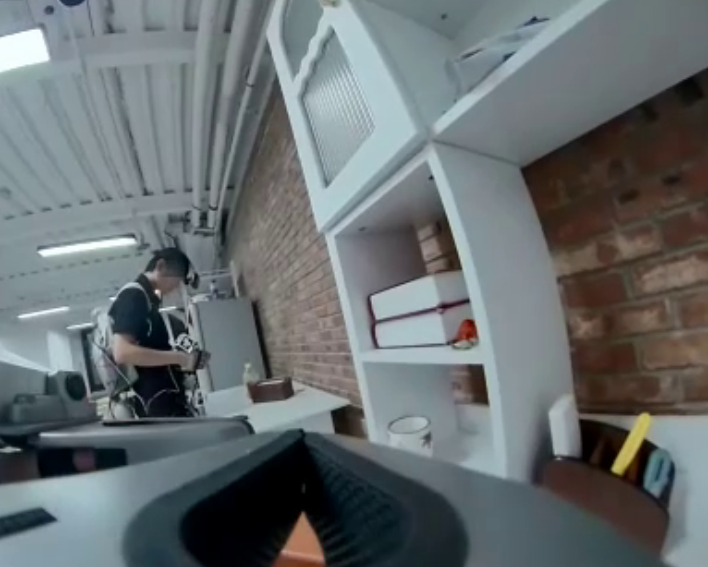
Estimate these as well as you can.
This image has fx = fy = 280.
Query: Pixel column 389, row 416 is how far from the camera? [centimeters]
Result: Its depth is about 51.0 centimeters.
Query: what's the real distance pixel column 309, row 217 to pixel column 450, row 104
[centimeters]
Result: 101.3 centimeters
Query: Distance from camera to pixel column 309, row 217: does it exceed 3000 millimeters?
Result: no
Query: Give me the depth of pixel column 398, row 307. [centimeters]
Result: Roughly 46.7 centimeters from the viewpoint.
